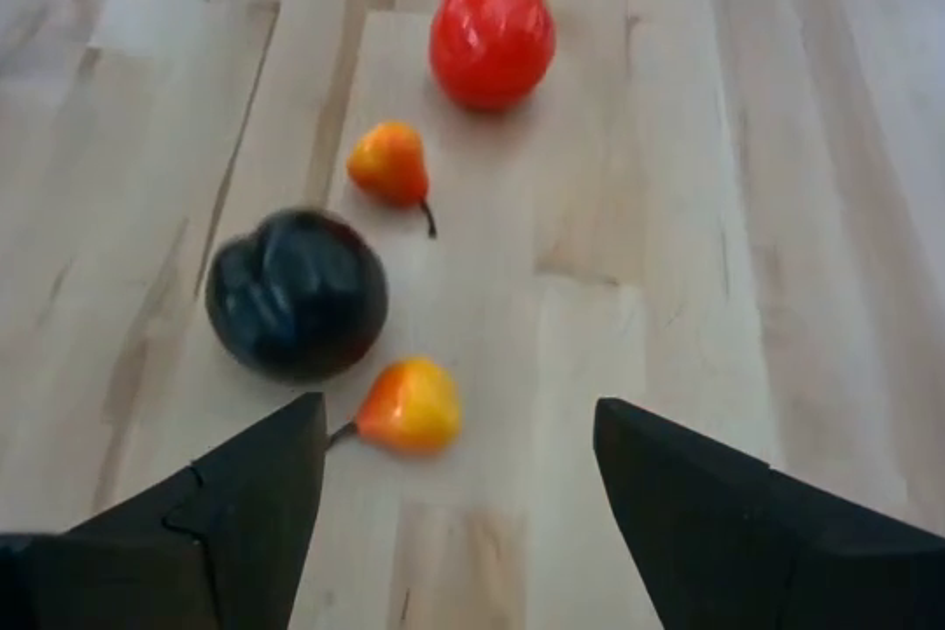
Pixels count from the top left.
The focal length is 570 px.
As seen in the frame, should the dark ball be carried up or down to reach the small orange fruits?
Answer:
down
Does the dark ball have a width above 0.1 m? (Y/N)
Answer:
N
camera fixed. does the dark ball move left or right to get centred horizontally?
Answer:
right
